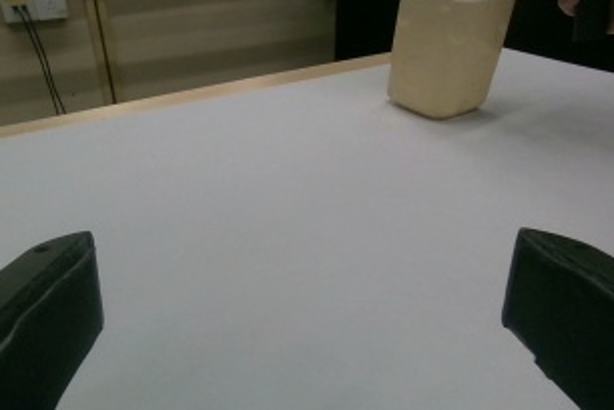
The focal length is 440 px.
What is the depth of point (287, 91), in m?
0.49
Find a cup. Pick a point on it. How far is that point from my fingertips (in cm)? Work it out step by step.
Where the fingertips would meet: at (298, 244), depth ≈ 11.2 cm
Cup: at (448, 27), depth ≈ 37.3 cm
Ahead = object depth - fingertip depth = 37.3 - 11.2 = 26.1 cm
Right of the fingertips ≈ 15.5 cm
Down from the fingertips ≈ -17.2 cm
Distance = √(ahead² + right² + down²) = √(26.1² + 15.5² + (-17.2)²) = 34.9 cm
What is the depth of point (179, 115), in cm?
43.4
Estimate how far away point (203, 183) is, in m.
0.32
